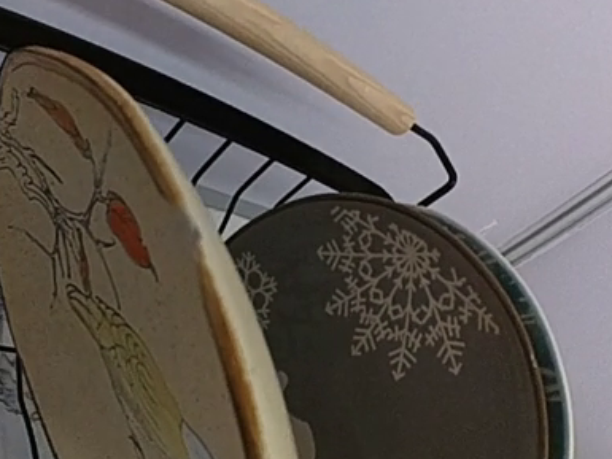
the point at <127, 229> depth: 0.107 meters.
nearest pick (the point at <512, 183>, the point at <509, 8>): The point at <509, 8>.
the point at <493, 77> / the point at <509, 8> distance: 0.077 meters.
depth at the point at <69, 80>: 0.110 meters.
the point at <493, 77> depth value: 0.461 meters.
